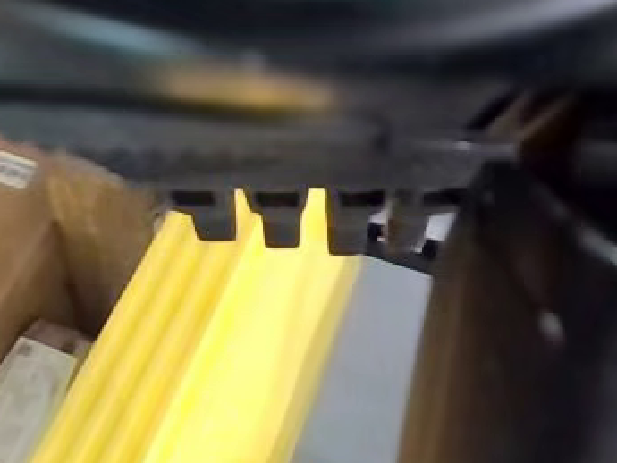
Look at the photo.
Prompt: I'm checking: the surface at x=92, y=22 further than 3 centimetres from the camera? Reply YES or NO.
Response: YES.

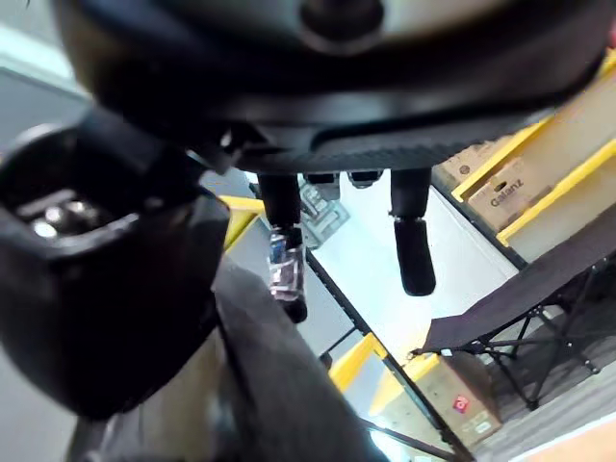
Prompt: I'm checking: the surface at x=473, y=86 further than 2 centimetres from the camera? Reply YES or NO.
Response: YES.

